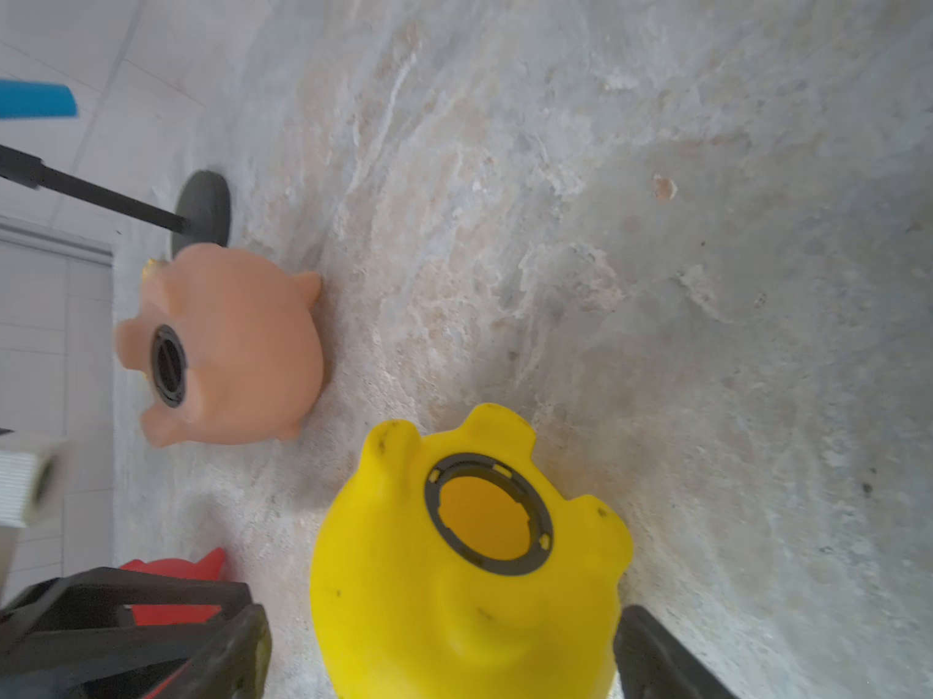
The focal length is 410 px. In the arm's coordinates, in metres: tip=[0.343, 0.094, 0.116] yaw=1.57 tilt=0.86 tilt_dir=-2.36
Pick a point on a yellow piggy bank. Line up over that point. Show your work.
Yellow piggy bank: at (417, 604)
Going straight down, the gripper lands at: (444, 623)
Error right in the picture ≈ -0.007 m
Error up in the picture ≈ 0.003 m
Picture right, in the arm's axes = (cos(yaw), sin(yaw)) = (cos(1.57), sin(1.57)) = (0.001, 1.000)
Picture up, in the arm's axes = (-sin(yaw), cos(yaw)) = (-1.000, 0.001)
Move = error right * picture right + error up * picture up = -0.007 * (0.001, 1.000) + 0.003 * (-1.000, 0.001) = (-0.003, -0.007) m
Target = tip + move = (0.343, 0.094) + (-0.003, -0.007) = (0.340, 0.087) m
Distance to move = sqrt((-0.003)^2 + (-0.007)^2) = 0.008 m
Lined up before moving (within 0.02 m)? 0.008 < 0.02, so yes
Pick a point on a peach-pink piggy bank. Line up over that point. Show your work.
Peach-pink piggy bank: at (222, 342)
Going straight down, the gripper lands at: (444, 623)
Error right in the picture ≈ -0.168 m
Error up in the picture ≈ 0.087 m
Picture right, in the arm's axes = (cos(yaw), sin(yaw)) = (cos(1.57), sin(1.57)) = (0.001, 1.000)
Picture up, in the arm's axes = (-sin(yaw), cos(yaw)) = (-1.000, 0.001)
Move = error right * picture right + error up * picture up = -0.168 * (0.001, 1.000) + 0.087 * (-1.000, 0.001) = (-0.087, -0.168) m
Target = tip + move = (0.343, 0.094) + (-0.087, -0.168) = (0.256, -0.074) m
Distance to move = sqrt((-0.087)^2 + (-0.168)^2) = 0.189 m
Lined up before moving (within 0.02 m)? 0.189 >= 0.02, so no
